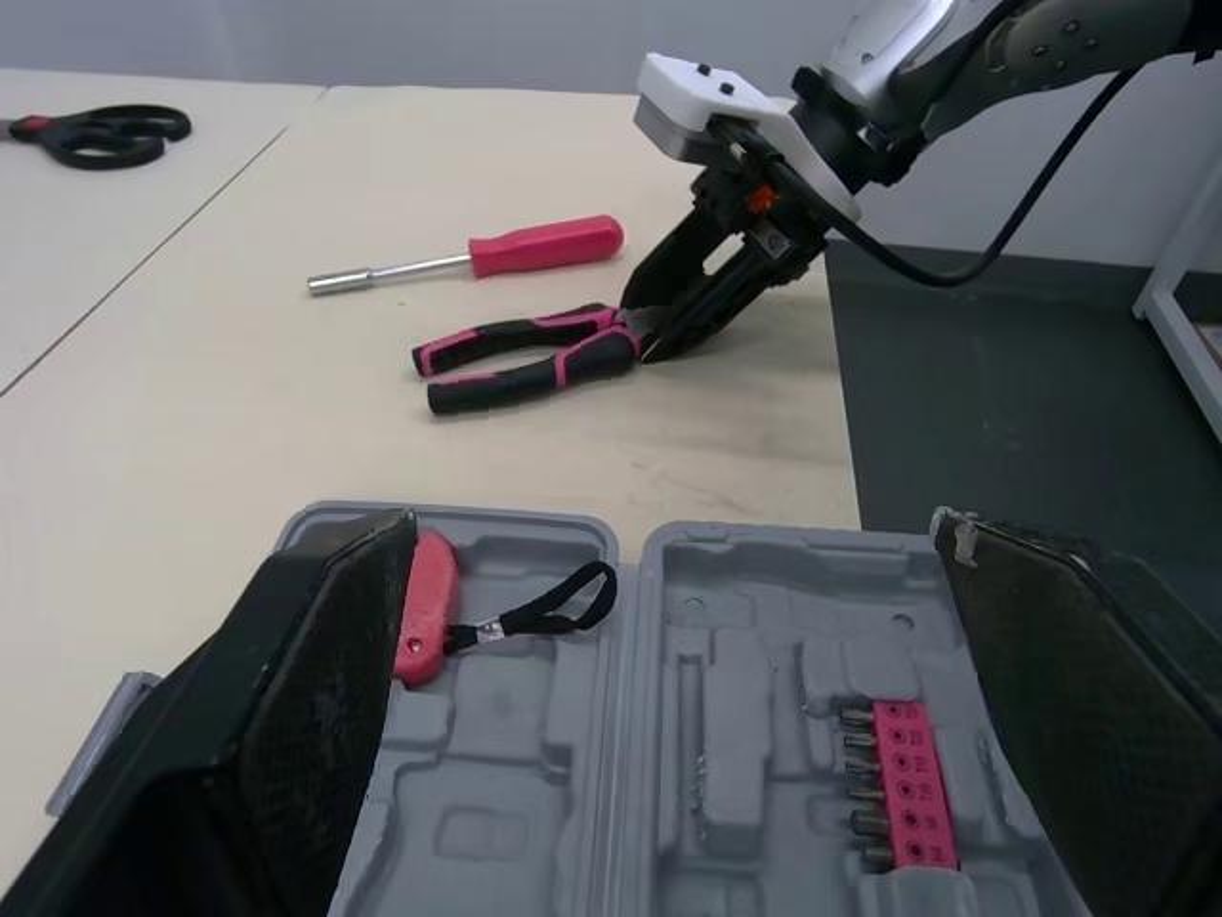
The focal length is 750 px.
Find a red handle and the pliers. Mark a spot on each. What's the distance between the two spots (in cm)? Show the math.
Red handle: pixel (596, 237), depth ≈ 41.9 cm
Pliers: pixel (600, 344), depth ≈ 34.7 cm
Offset across the image ≈ 7.1 cm
Depth offset = 41.9 - 34.7 = 7.2 cm
Total distance = √(offset across the image² + depth offset²) = √(7.1² + 7.2²) = 10.1 cm
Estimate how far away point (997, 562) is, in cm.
8.8
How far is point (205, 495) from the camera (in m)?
0.30
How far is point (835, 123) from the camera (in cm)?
31.1
